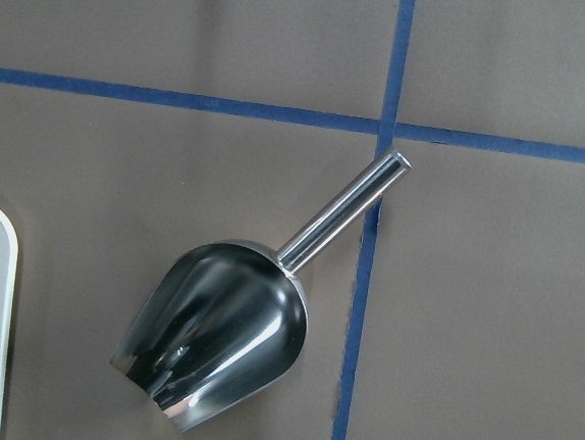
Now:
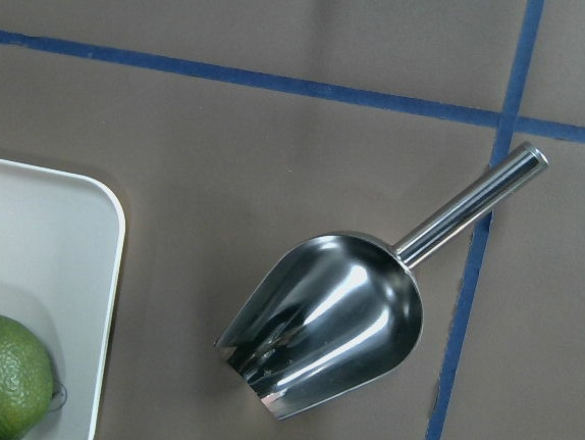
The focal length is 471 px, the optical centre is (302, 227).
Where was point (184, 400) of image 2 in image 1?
[89, 420]
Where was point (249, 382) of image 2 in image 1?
[151, 394]
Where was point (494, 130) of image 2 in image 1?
[375, 136]
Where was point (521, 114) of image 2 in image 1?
[399, 121]
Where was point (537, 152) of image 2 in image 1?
[399, 155]
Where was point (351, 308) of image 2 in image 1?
[242, 316]
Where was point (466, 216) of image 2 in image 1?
[340, 220]
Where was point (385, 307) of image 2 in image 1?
[278, 313]
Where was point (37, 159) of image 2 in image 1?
out of view
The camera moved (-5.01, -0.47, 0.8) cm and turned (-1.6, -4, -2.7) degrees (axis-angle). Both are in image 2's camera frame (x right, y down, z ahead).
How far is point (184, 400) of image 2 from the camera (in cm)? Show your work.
Match in image 1: (89, 420)
Lens distortion: small
Without the rotation = (89, 420) rotated by (1.6, 4, 2.7) degrees = (121, 390)
Shift in x = 121 - 184 = -63 px
Pixels from centre = 121 - 302 = -181 px
Depth = (focal length * move right - pixels from centre * move ahead) / shift = (471 * (-5.01) - (-181) * 0.8) / (-63) = (-2359.71 - (-144.8)) / (-63) = -2214.91 / (-63) = 35.2 cm
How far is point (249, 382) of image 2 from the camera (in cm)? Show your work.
Match in image 1: (151, 394)
Lens distortion: small
Without the rotation = (151, 394) rotated by (1.6, 4, 2.7) degrees = (181, 370)
Shift in x = 181 - 249 = -68 px
Pixels from centre = 181 - 302 = -121 px
Depth = (focal length * move right - pixels from centre * move ahead) / shift = (471 * (-5.01) - (-121) * 0.8) / (-68) = (-2359.71 - (-96.8)) / (-68) = -2262.91 / (-68) = 33.3 cm
